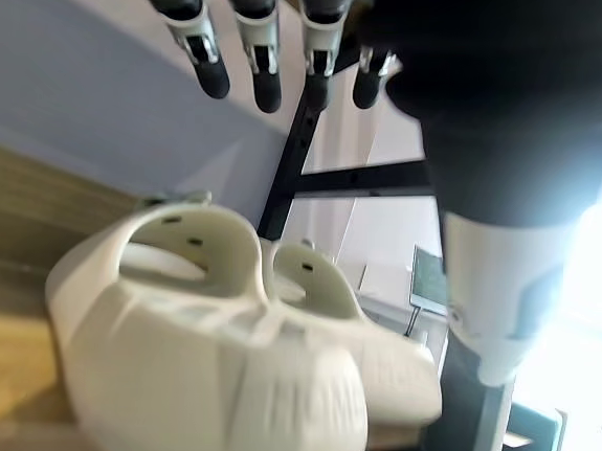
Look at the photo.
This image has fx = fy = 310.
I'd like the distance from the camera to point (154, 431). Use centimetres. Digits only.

8

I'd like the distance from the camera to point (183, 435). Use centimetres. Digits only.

8

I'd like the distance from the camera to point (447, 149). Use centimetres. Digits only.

6

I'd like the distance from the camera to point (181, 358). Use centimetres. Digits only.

9

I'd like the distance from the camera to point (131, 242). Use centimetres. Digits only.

18

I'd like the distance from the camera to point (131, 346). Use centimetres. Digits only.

9

